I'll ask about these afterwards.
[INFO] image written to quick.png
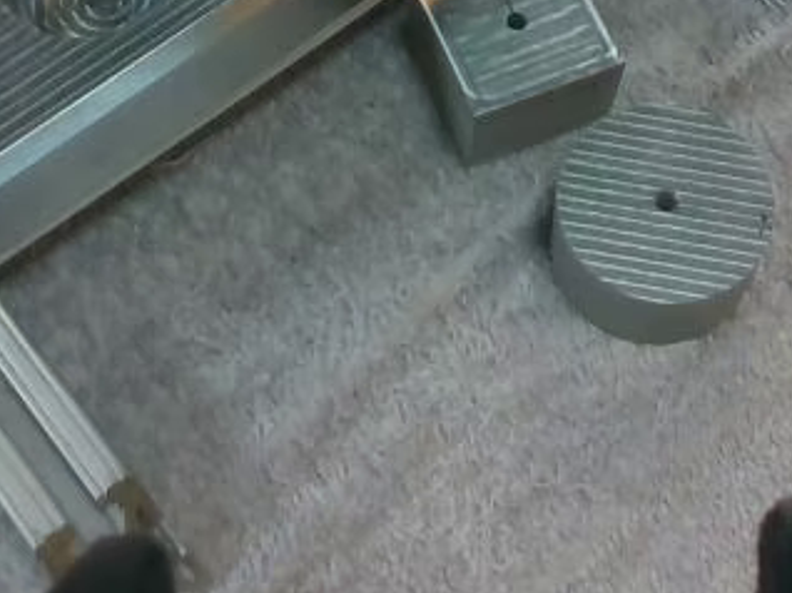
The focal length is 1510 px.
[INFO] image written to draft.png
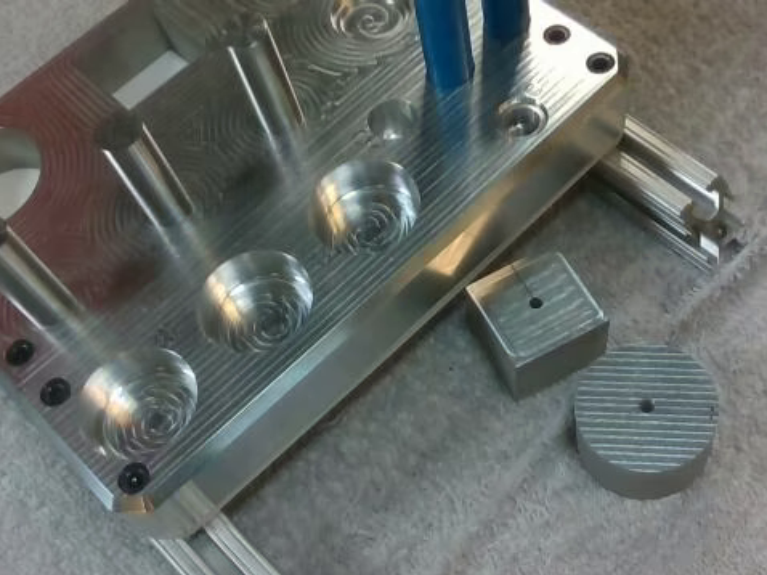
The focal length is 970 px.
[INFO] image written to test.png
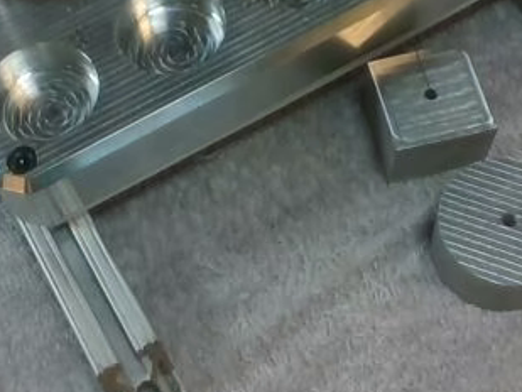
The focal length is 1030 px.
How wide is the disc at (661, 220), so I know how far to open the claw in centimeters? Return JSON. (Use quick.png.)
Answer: {"value_cm": 5}
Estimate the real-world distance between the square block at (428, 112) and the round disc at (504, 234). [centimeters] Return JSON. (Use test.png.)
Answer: {"value_cm": 5}
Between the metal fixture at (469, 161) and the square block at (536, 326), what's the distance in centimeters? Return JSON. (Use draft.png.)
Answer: {"value_cm": 6}
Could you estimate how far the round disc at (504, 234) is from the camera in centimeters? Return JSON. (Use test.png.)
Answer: {"value_cm": 36}
